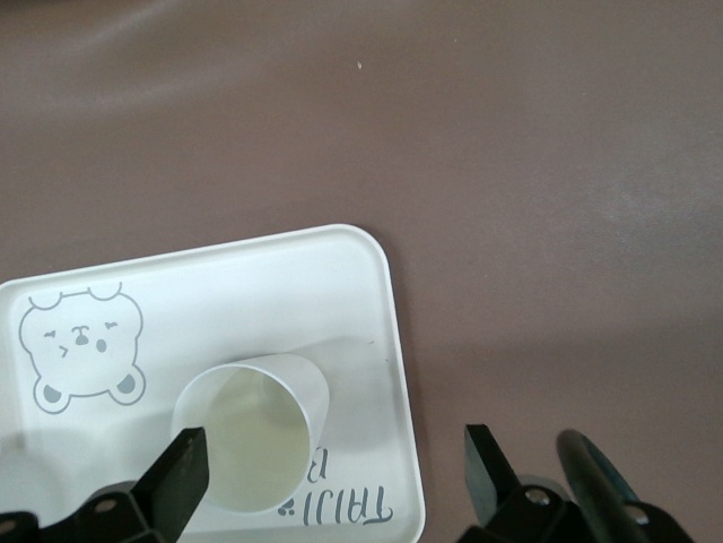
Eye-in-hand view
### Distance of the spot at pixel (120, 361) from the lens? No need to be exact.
The spot at pixel (120, 361) sits about 13 in away.

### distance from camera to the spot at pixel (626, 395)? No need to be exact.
Looks like 11 in.

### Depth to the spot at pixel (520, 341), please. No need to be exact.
About 11 in.

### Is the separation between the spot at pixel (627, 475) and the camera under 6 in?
nope

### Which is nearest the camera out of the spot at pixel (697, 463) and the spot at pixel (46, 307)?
Pretty sure it's the spot at pixel (697, 463).

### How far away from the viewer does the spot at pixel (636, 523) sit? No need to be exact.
Around 4 in.

